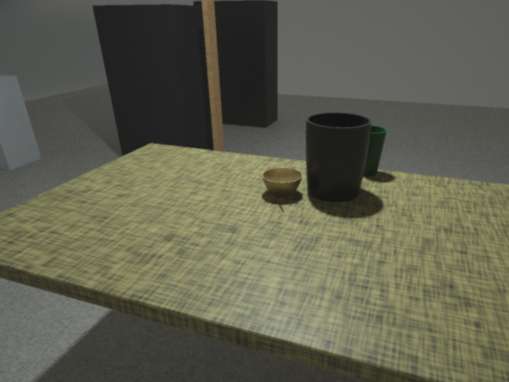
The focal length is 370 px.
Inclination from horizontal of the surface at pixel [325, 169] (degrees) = 87
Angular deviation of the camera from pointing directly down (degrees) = 66
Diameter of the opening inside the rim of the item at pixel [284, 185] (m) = 0.08
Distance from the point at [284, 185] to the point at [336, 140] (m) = 0.14
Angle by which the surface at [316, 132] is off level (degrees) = 90
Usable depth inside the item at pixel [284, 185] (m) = 0.04
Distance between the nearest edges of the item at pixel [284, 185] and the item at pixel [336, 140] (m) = 0.01
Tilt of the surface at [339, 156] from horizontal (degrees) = 88
